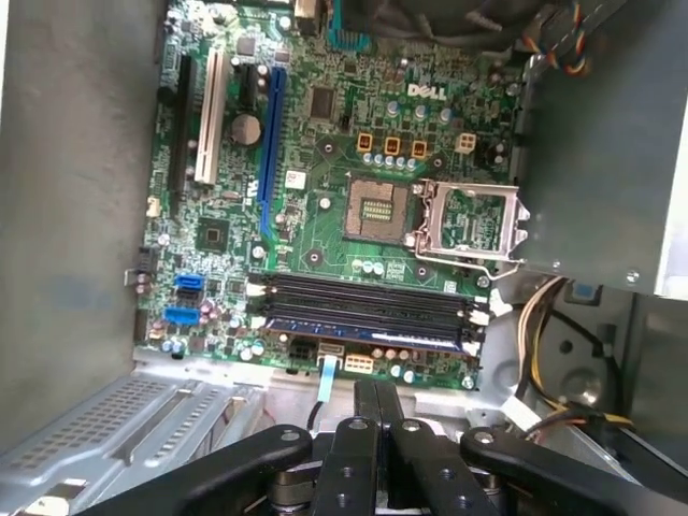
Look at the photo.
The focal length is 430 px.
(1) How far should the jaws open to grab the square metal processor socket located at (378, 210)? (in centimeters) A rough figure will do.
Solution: 4cm
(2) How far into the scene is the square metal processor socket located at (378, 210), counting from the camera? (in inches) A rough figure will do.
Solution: Close to 12in.
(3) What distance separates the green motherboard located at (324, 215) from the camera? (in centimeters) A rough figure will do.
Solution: The camera is 29cm from the green motherboard located at (324, 215).
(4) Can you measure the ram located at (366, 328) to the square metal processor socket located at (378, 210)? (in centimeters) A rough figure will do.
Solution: They're about 8cm apart.
